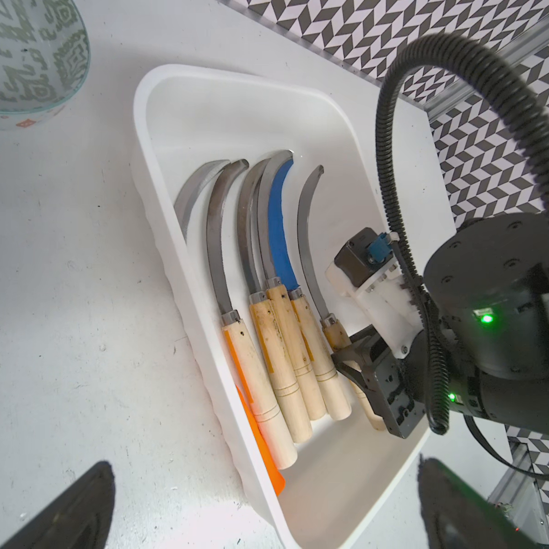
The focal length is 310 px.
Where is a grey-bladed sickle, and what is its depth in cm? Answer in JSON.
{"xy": [205, 174], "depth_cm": 30.6}
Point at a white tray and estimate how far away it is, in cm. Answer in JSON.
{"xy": [205, 113], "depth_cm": 28.1}
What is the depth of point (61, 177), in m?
0.230
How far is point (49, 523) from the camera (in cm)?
6.5
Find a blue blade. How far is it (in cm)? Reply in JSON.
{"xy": [276, 208], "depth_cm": 34.3}
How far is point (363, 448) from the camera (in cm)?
30.8
